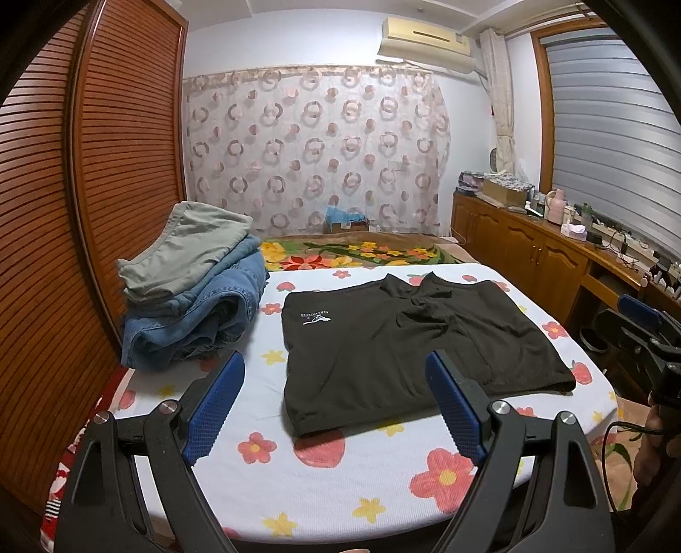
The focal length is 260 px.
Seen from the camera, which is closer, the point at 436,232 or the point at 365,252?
the point at 365,252

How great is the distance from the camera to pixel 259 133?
65.47 inches

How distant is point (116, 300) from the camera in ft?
1.990

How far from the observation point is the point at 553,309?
3.427 ft

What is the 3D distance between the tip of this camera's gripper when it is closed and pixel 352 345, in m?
0.179

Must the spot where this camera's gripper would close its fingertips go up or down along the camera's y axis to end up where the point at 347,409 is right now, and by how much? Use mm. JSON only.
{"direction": "down", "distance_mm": 78}

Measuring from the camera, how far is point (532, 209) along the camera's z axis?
4.333 feet

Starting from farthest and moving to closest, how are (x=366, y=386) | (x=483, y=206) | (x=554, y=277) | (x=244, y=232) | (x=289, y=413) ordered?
(x=483, y=206) → (x=554, y=277) → (x=244, y=232) → (x=366, y=386) → (x=289, y=413)

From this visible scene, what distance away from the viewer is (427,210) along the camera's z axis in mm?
1997

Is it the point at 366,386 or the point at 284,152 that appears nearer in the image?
the point at 366,386

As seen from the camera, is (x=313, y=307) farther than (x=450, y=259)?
No

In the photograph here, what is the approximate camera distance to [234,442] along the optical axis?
19.2 cm

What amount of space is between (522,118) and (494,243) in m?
1.059

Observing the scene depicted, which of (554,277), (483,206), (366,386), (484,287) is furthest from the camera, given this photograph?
(483,206)

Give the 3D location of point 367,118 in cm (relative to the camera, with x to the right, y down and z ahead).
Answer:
(24.7, -125.3, 167.1)

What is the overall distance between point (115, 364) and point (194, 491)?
0.838 m

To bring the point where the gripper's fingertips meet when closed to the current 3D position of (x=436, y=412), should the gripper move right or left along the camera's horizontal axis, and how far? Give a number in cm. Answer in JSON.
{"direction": "right", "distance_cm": 10.0}

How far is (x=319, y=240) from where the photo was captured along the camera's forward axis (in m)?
1.414

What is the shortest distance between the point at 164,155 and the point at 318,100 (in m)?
1.251

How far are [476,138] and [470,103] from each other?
1.060ft

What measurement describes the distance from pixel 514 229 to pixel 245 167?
1.915m

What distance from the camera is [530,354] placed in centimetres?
26.0

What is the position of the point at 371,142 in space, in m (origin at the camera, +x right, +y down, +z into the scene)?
(0.285, -1.080, 1.767)

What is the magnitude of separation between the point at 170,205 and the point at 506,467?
49.05 inches

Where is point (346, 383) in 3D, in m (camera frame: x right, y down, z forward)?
(0.012, 0.098, 0.252)

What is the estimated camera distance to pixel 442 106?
1.612 meters

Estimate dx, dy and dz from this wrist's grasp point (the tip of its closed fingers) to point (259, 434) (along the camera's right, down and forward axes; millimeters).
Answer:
(-66, 98, 72)
